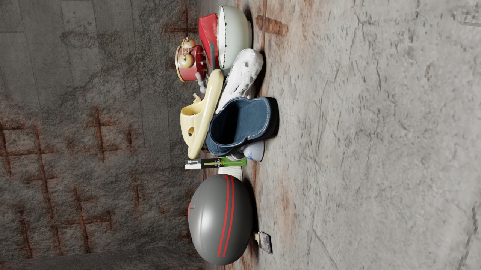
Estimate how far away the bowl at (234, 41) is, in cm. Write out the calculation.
Edge pixels: (227, 5), (227, 69)
Physical size parallel to the image plane ≈ 15.7 cm
Apparent size = 69 - 5 = 64 px
Focal length ≈ 340 px
Distance = focal length · physical size / apparent size = 340 · 15.7 / 64 = 83.4 cm
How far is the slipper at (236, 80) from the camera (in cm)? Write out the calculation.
Edge pixels: (259, 53), (215, 113)
Physical size parallel to the image plane ≈ 17.2 cm
Apparent size = √((259 - 215)² + (113 - 53)²) = 74 px
Distance = focal length · physical size / apparent size = 340 · 17.2 / 74 = 79.0 cm
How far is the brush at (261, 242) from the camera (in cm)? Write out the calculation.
Edge pixels: (253, 232), (271, 253)
Physical size parallel to the image plane ≈ 6.3 cm
Apparent size = √((271 - 253)² + (253 - 232)²) = 28 px
Distance = focal length · physical size / apparent size = 340 · 6.3 / 28 = 76.5 cm
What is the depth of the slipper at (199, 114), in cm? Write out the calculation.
Edge pixels: (219, 69), (189, 158)
Physical size parallel to the image plane ≈ 24.6 cm
Apparent size = √((219 - 189)² + (158 - 69)²) = 94 px
Distance = focal length · physical size / apparent size = 340 · 24.6 / 94 = 89.0 cm
